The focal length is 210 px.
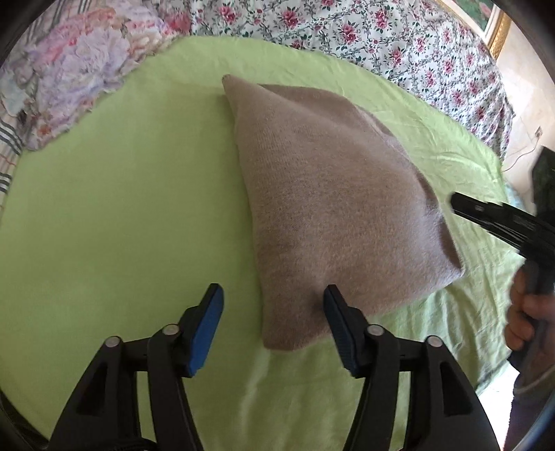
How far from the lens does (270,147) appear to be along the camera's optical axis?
0.158 metres

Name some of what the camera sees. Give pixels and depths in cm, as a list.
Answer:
- green sheet (121, 209): 15.8 cm
- beige knit garment (332, 209): 14.7 cm

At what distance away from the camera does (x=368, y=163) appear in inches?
7.01

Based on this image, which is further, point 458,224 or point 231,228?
point 458,224

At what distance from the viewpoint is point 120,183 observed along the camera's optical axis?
0.169 meters

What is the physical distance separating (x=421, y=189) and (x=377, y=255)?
0.394 ft

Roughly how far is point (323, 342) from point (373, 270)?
0.065 m

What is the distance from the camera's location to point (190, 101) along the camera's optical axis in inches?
9.69

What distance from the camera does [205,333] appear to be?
0.082 m

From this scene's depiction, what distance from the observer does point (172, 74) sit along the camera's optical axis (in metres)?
0.267

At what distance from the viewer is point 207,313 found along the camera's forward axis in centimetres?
8.9

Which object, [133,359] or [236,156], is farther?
[236,156]

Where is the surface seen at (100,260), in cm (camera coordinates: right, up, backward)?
(-14.6, -2.3, -13.2)

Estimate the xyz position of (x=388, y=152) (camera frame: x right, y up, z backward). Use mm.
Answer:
(129, 92, -208)

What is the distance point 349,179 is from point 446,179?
31.2cm

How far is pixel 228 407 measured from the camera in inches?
4.17

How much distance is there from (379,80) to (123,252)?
60.3cm

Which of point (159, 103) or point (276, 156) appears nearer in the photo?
point (276, 156)
